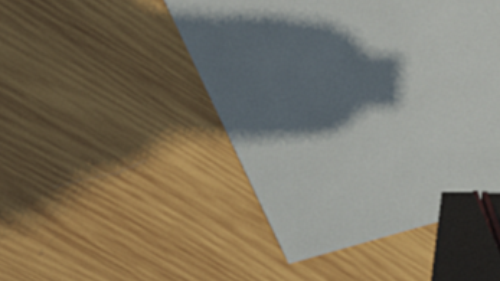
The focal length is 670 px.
how far left-right is the tile at pixel (394, 48) relative to the hand
Roughly is fine. -> left by 1 cm
Moving forward 4 cm along where it's aimed, does the hand stay short of the tile at pixel (394, 48)? -> yes
